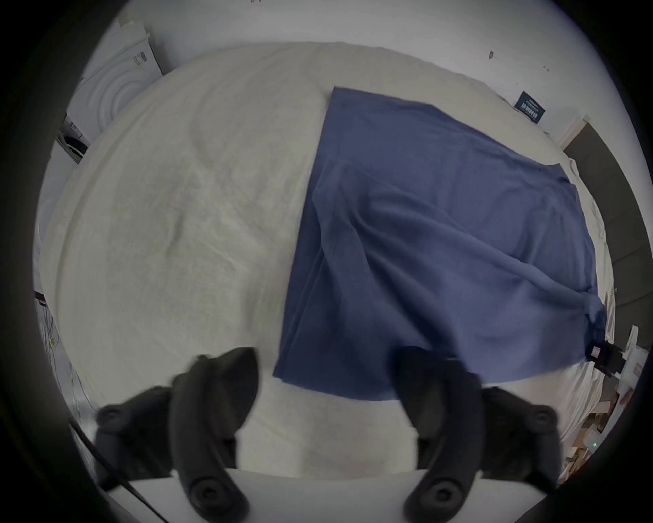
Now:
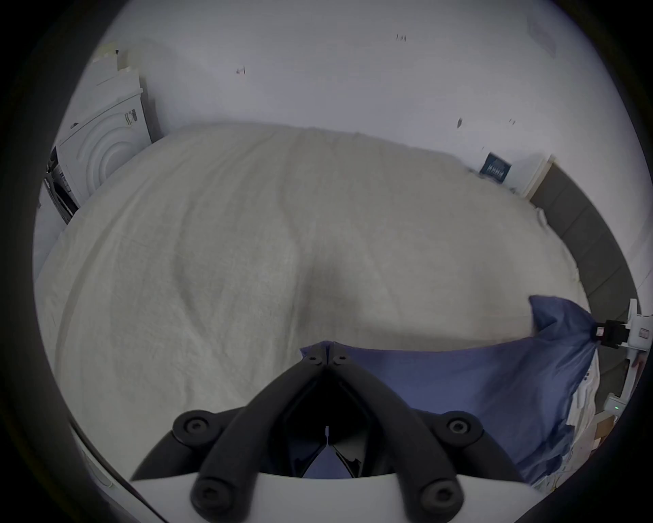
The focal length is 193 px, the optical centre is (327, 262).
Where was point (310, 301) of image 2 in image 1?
[333, 131]
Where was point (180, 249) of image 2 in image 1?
[196, 116]
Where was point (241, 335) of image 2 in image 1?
[251, 160]
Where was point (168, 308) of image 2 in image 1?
[176, 158]
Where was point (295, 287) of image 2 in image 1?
[317, 121]
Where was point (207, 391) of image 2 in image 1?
[198, 223]
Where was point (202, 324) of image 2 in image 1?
[209, 159]
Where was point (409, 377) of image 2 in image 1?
[452, 220]
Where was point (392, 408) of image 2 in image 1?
on the gripper
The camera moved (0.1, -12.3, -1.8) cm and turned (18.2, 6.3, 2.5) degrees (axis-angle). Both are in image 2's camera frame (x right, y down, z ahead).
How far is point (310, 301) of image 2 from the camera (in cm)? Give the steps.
In image 1: (333, 131)
Lens distortion: too large to triangulate
Depth ~ 22.5 cm
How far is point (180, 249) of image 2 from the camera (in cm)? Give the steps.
In image 1: (196, 116)
Lens distortion: too large to triangulate
Depth ~ 24.2 cm
